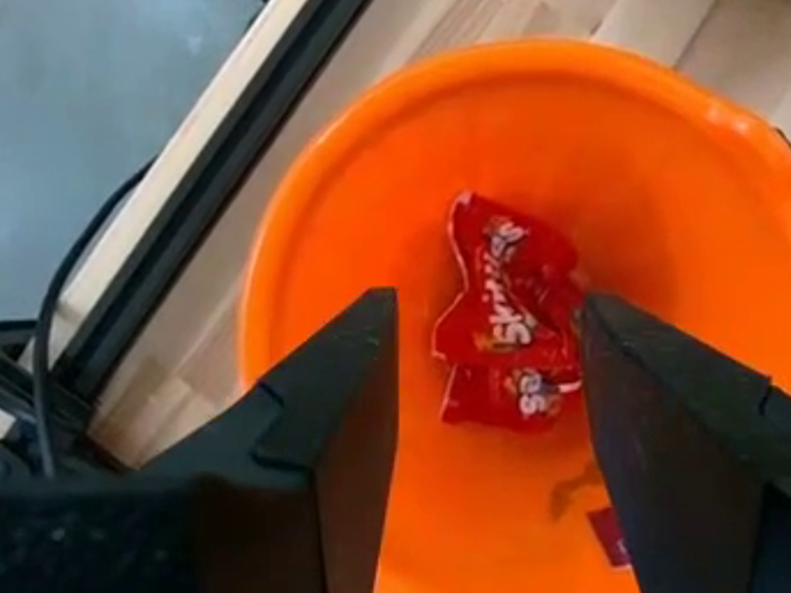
The gap between the jaw tips and the orange bucket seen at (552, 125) is about 147mm.
The side offset from the fingertips to the red candy seen at (506, 344) works out to 22mm to the right.
The along-axis distance from the fingertips to the red candy seen at (506, 344) works out to 164mm.
